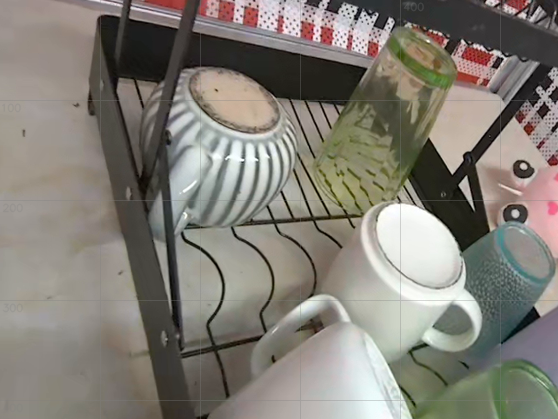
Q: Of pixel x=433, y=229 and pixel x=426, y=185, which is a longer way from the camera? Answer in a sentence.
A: Pixel x=426, y=185 sits farther back.
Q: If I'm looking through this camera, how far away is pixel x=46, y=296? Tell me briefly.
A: Maybe 335 millimeters.
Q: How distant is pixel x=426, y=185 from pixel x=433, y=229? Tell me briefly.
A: Around 173 millimeters.
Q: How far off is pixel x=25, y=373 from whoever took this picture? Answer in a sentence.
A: It's 305 millimeters away.
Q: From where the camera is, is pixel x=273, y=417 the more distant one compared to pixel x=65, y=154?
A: No
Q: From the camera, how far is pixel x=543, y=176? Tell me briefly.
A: Estimated at 522 millimeters.
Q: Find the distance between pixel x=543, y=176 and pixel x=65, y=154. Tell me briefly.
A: 474 millimeters or so.
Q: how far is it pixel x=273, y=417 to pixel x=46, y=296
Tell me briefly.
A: Approximately 170 millimeters.
